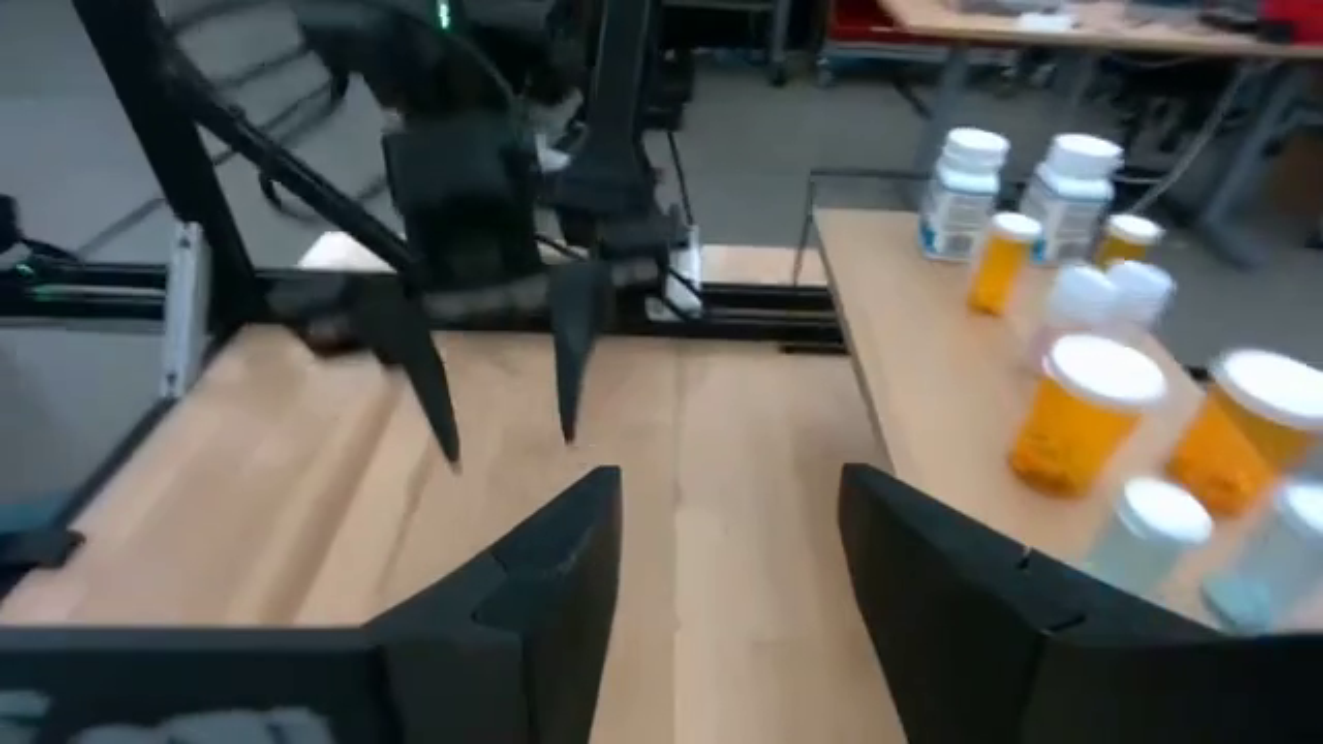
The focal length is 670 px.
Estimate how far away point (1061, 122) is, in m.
3.214
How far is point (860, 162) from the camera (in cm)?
315.9
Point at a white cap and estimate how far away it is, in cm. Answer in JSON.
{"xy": [1104, 373], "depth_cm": 27.8}
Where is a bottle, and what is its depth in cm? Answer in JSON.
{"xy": [962, 187], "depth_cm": 44.4}
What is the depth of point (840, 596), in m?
0.436
